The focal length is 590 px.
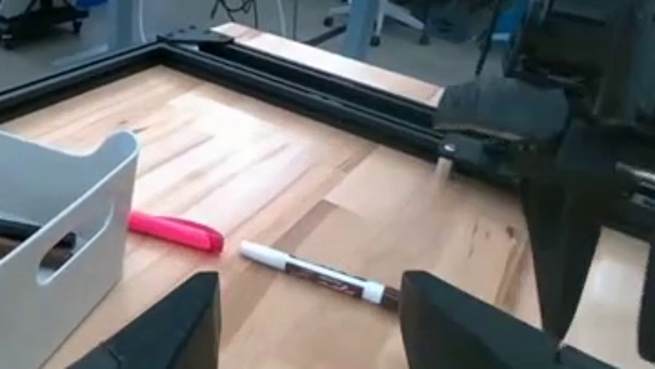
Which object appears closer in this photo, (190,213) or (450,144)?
(190,213)

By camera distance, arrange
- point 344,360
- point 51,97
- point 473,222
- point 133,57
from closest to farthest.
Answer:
point 344,360 → point 473,222 → point 51,97 → point 133,57

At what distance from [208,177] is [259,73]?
0.592ft

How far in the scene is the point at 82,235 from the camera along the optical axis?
0.257 meters

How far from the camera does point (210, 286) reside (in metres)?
0.097

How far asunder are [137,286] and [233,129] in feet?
0.709

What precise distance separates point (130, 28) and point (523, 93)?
9.320 feet

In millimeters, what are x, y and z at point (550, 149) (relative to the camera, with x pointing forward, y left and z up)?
(231, -82, 13)

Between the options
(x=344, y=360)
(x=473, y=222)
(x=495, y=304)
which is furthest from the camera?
(x=473, y=222)

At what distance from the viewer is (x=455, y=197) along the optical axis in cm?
47.4

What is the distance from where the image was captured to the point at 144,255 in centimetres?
34.4

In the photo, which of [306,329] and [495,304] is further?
[495,304]

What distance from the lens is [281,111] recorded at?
555 millimetres

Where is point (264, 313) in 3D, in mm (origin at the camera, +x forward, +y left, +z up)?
(323, 35, -71)

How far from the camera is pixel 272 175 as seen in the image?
452 mm

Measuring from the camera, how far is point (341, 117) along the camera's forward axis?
544 mm

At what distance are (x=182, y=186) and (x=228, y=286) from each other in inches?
4.33

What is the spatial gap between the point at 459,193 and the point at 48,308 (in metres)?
0.328

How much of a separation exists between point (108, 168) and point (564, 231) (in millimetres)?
225

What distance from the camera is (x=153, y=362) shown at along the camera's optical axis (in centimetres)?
6.9

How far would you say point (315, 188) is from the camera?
17.62 inches

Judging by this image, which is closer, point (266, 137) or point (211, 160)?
point (211, 160)

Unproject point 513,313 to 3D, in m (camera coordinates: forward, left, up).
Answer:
(0.365, -0.110, -0.078)
